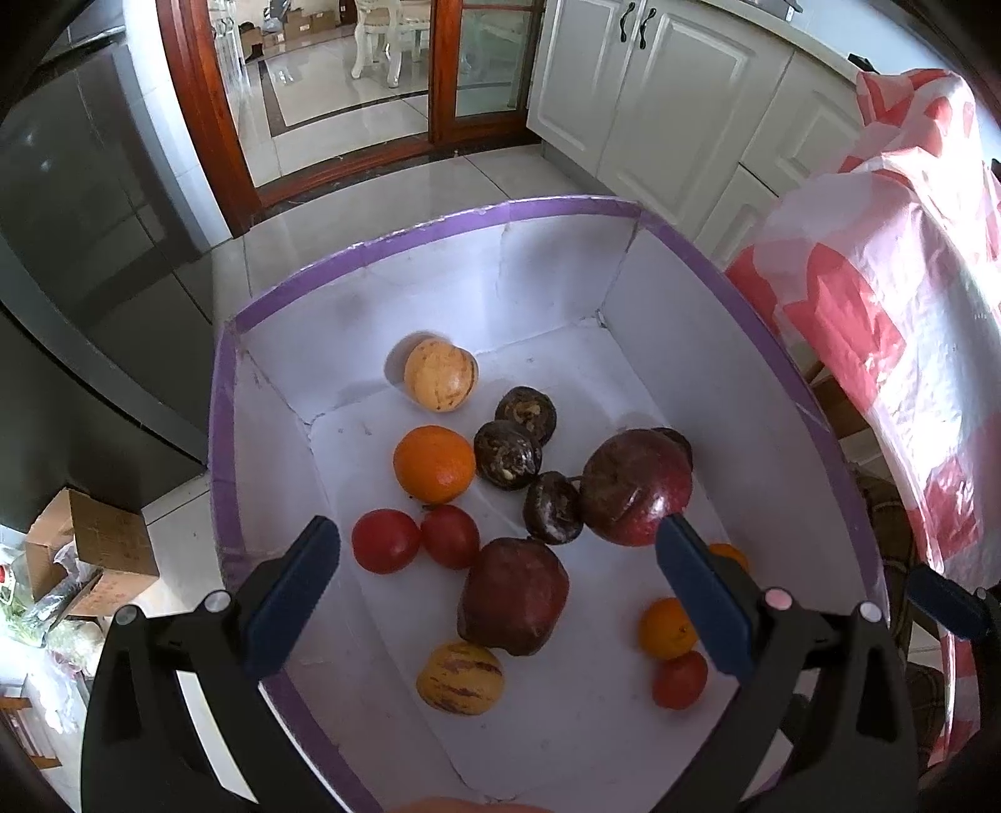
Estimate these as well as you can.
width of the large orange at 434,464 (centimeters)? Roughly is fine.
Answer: 4 cm.
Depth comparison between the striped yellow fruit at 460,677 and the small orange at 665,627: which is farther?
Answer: The small orange.
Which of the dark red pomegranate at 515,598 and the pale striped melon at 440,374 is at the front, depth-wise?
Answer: The dark red pomegranate.
